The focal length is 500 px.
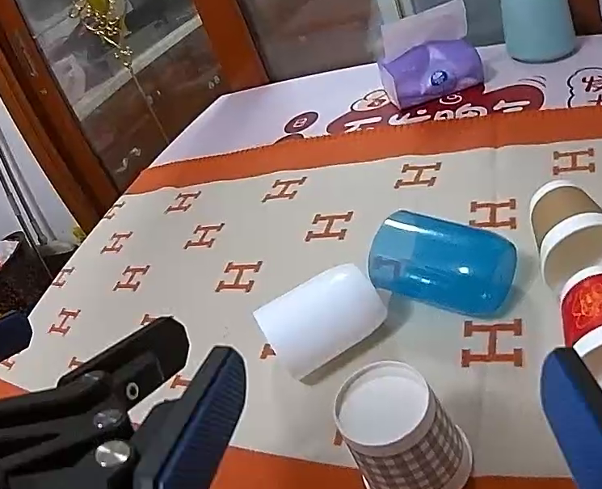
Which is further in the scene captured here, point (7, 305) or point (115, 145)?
point (115, 145)

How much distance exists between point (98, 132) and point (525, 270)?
4.599 ft

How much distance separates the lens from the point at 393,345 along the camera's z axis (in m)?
0.38

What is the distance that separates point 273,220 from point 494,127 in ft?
0.94

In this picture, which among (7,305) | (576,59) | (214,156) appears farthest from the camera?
(7,305)

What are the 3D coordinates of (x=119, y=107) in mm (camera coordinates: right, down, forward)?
(-631, -449, 1557)

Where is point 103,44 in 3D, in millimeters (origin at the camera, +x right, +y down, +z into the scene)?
(-579, -547, 1242)

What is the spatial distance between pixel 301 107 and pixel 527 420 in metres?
0.65

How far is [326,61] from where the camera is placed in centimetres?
92.6

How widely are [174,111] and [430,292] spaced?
111.2 cm

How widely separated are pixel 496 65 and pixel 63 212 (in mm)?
1403

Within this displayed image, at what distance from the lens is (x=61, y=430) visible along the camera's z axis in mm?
101

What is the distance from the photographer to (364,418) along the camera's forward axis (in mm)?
246

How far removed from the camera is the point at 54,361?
53.3 cm

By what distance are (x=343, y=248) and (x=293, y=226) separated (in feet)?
0.26

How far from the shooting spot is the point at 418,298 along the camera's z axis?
37.6cm

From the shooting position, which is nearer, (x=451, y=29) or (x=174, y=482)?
(x=174, y=482)

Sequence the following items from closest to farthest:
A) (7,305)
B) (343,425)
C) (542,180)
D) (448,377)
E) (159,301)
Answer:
(343,425) < (448,377) < (542,180) < (159,301) < (7,305)

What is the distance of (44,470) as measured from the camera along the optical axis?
0.09 metres

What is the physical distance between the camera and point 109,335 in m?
0.53

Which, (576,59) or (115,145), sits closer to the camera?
(576,59)

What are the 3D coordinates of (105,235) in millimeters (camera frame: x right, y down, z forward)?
(-303, -11, 721)

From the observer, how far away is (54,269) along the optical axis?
1561 mm
